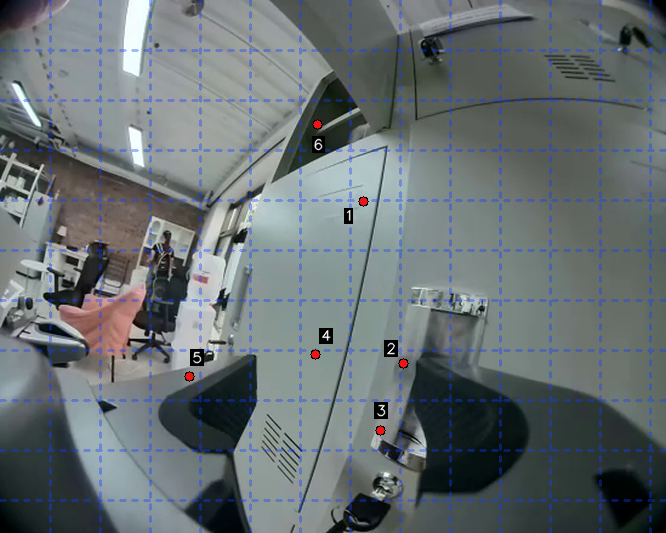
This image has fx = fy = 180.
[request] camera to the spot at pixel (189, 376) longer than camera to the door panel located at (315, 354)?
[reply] No.
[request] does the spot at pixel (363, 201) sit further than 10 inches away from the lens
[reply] No.
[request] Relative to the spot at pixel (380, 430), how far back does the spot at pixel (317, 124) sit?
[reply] 12.7 inches.
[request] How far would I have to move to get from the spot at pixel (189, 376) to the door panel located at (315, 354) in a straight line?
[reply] 4.5 inches.
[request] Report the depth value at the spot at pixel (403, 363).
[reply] 4.0 inches.
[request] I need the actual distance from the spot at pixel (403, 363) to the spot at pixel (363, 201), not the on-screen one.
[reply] 5.4 inches.
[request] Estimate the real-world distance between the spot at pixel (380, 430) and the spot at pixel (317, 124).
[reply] 23.1 inches.
